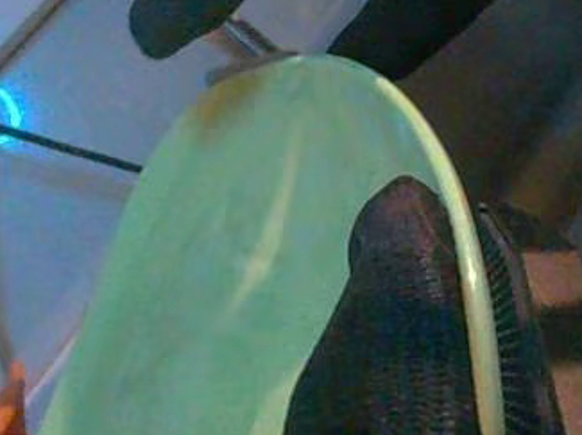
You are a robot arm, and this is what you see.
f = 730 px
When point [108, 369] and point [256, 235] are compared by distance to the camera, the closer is point [256, 235].
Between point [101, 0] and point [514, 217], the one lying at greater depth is point [101, 0].
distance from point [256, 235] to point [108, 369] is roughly 8.5cm
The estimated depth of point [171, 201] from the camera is 22.6cm.
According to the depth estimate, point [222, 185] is 19.9cm from the camera.
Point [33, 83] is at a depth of 55.5cm.
